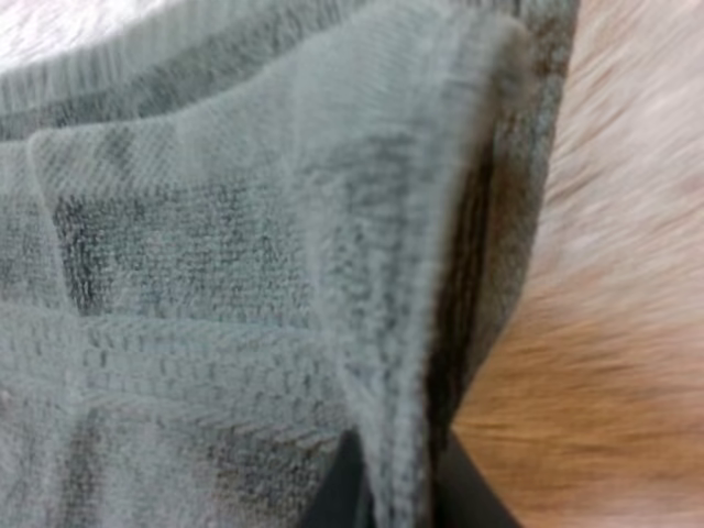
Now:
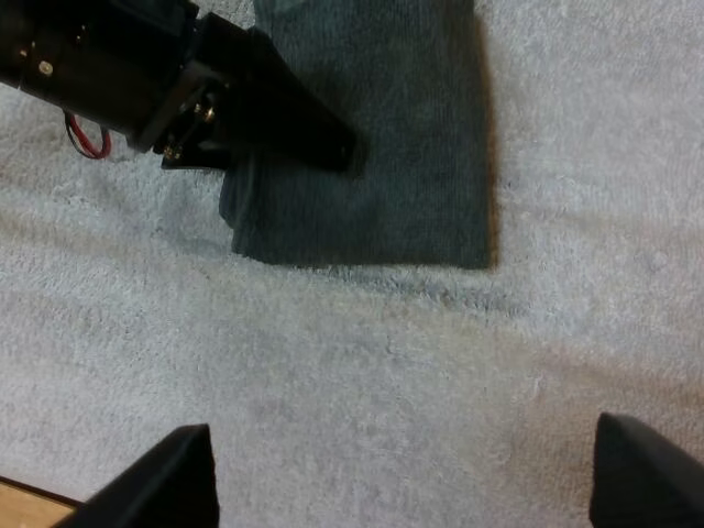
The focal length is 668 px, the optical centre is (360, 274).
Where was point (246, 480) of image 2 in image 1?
out of view
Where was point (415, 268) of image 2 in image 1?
out of view
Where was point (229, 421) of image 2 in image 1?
out of view
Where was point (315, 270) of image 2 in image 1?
out of view
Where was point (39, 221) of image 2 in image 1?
out of view
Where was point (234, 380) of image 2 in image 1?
out of view
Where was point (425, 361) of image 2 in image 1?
out of view
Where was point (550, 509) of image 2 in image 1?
out of view
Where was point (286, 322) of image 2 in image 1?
out of view
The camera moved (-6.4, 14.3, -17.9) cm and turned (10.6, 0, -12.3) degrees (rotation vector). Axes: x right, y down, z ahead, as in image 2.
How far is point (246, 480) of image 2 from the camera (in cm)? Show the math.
Same point in image 1: out of view, so can't triangulate
Estimated depth ≈ 32.9 cm
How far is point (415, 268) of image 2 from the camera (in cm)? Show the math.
Same point in image 1: out of view, so can't triangulate
Estimated depth ≈ 31.7 cm
